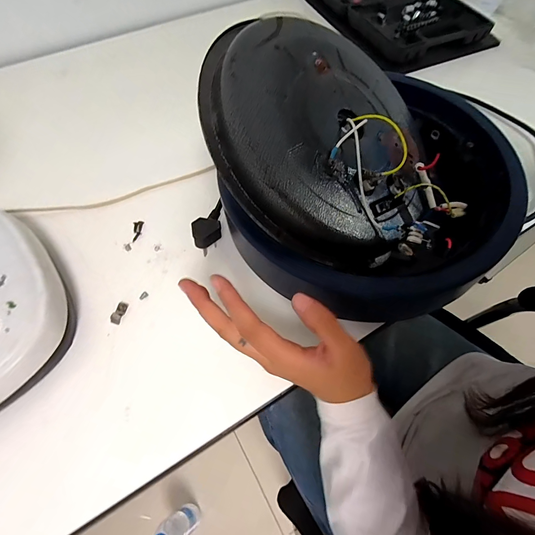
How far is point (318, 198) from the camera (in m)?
0.231
